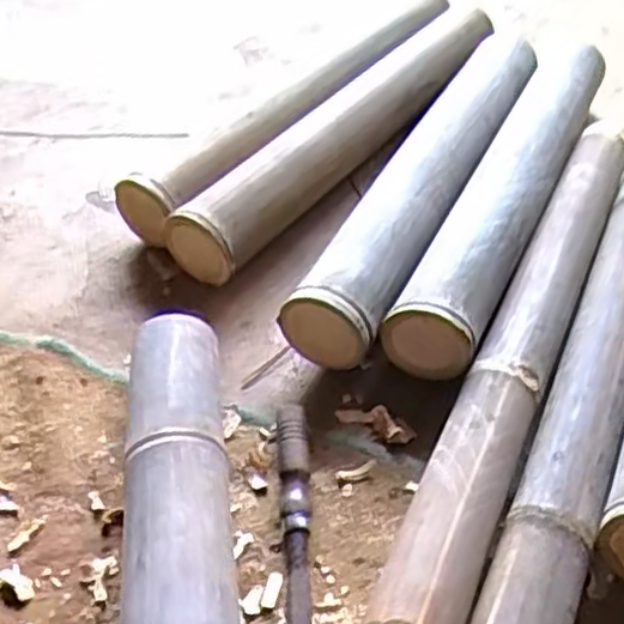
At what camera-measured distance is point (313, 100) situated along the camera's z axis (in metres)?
0.909

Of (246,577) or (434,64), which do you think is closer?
(246,577)

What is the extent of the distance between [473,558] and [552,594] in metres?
0.051

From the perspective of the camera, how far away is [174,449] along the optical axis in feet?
1.792

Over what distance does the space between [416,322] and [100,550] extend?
29.6cm

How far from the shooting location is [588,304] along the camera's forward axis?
699 mm

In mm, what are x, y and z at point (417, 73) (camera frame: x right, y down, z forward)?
(118, -267, 948)

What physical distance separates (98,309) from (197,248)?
10.8cm

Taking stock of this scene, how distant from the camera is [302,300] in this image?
0.656 m

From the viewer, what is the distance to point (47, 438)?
2.077ft

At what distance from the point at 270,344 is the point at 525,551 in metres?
0.302

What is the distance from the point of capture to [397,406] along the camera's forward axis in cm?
68.4

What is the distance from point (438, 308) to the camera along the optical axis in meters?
0.651

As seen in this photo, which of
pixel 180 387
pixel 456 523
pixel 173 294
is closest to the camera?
pixel 456 523

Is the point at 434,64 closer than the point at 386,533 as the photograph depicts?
No

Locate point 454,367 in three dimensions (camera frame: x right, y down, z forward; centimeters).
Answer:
(11.6, 4.5, 67.0)

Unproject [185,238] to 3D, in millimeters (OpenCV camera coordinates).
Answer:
(-116, -66, 753)

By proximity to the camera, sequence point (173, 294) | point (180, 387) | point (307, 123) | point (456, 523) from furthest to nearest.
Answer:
point (307, 123)
point (173, 294)
point (180, 387)
point (456, 523)

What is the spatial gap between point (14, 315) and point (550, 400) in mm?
472

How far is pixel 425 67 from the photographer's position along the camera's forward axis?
964 millimetres

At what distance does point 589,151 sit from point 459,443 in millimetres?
418

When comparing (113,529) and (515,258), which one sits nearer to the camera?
(113,529)

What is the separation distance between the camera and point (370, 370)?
0.706m
